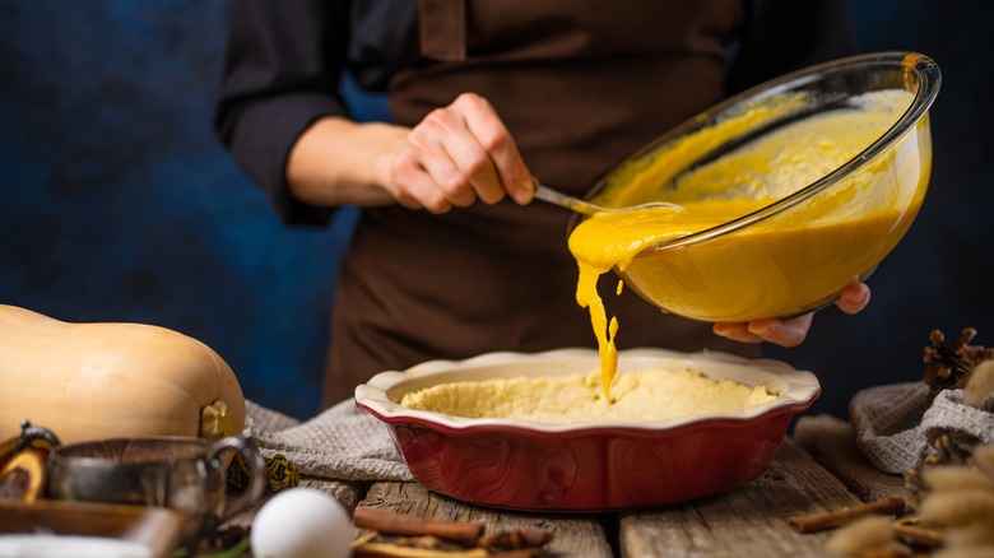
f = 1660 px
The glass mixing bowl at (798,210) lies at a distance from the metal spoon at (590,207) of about 7.2 inches.
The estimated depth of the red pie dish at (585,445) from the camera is 35.7 inches.
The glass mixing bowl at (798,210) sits 37.2 inches from the camera.
